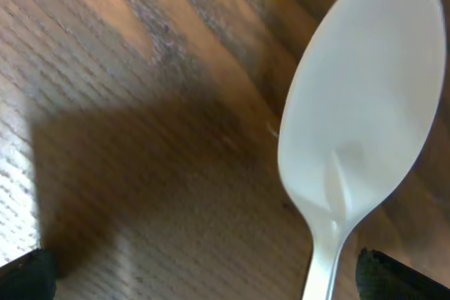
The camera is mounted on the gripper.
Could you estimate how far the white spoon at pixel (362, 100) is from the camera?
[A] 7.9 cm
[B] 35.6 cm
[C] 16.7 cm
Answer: [A] 7.9 cm
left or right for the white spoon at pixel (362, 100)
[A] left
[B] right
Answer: [B] right
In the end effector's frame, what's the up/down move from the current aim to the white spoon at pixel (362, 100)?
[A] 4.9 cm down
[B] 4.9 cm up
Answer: [B] 4.9 cm up
